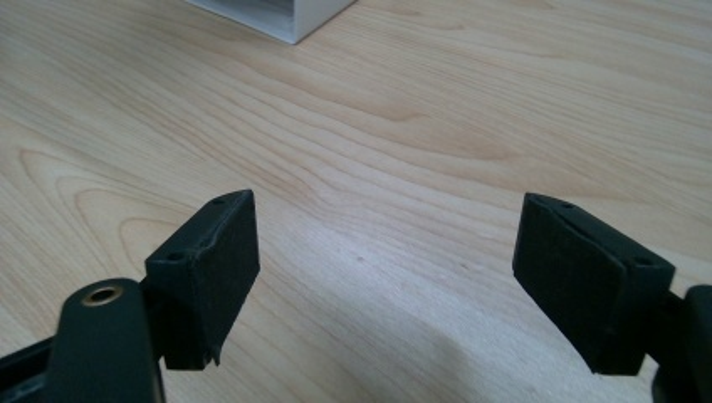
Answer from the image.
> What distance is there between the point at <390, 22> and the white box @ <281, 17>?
Just about 2.9 inches.
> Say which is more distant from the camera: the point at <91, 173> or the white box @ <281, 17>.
That's the white box @ <281, 17>.
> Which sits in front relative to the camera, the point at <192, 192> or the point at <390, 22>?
Closer: the point at <192, 192>
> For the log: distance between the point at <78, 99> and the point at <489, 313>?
Roughly 9.1 inches in a straight line.
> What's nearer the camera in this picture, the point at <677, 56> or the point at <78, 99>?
The closer one is the point at <78, 99>.
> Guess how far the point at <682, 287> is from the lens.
Close to 5.4 inches.
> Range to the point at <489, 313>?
Around 5.2 inches.
